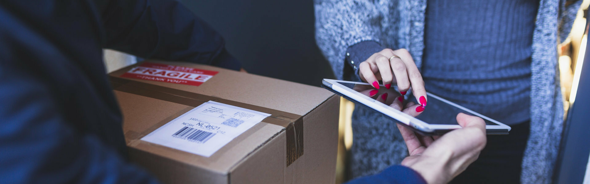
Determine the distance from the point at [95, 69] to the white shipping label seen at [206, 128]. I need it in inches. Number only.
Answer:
5.5
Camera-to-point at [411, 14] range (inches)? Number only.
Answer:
24.9
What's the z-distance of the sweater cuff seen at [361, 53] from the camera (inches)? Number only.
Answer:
23.6
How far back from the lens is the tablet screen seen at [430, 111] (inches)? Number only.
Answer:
18.9
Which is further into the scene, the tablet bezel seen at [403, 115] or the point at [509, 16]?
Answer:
point at [509, 16]
